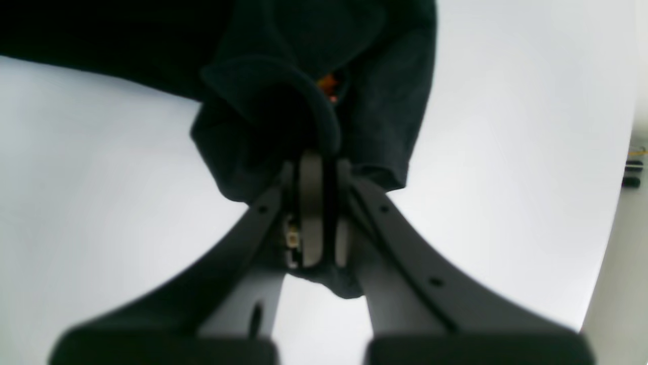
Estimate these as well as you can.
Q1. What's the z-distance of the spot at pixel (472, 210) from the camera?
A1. That's 0.295 metres.

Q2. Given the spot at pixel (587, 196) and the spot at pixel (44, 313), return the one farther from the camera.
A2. The spot at pixel (587, 196) is the more distant one.

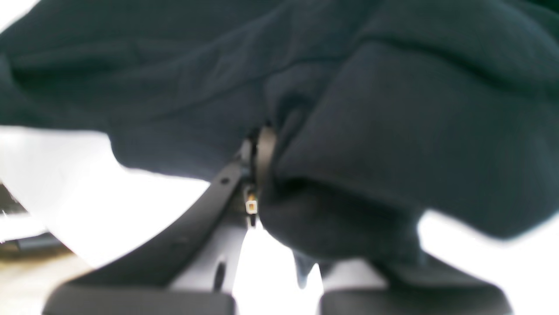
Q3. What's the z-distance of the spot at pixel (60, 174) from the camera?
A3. That's 0.347 metres.

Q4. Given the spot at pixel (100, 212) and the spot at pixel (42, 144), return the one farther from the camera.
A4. The spot at pixel (42, 144) is the more distant one.

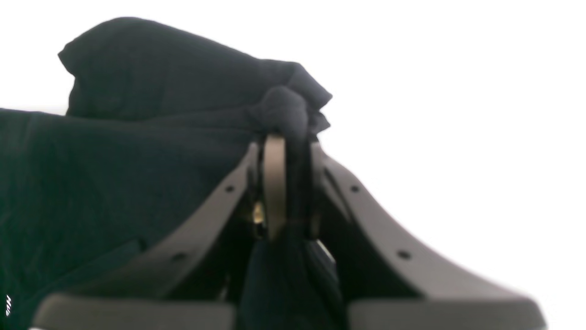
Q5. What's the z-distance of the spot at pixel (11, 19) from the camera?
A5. That's 0.262 metres.

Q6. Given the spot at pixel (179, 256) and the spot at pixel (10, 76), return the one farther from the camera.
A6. The spot at pixel (10, 76) is the more distant one.

